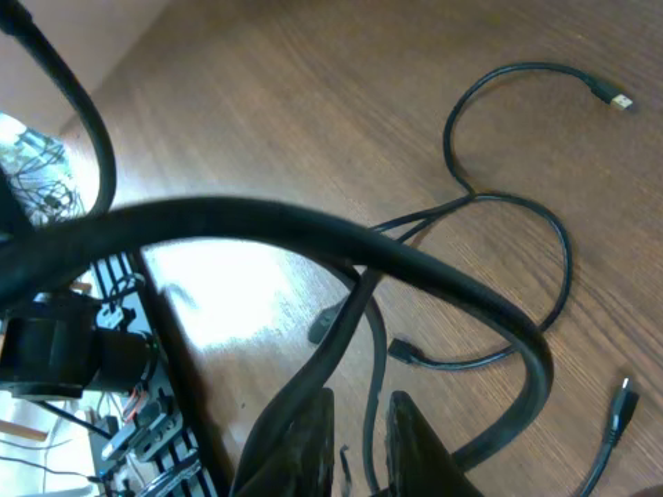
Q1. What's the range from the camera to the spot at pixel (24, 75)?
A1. 76.4 cm.

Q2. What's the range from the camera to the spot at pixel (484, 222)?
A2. 37.5 cm.

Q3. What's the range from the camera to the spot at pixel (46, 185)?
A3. 242.2 cm.

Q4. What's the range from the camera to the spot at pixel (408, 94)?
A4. 46.2 cm.

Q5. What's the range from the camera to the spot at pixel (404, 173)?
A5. 43.3 cm.

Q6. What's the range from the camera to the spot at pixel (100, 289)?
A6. 57.8 cm.

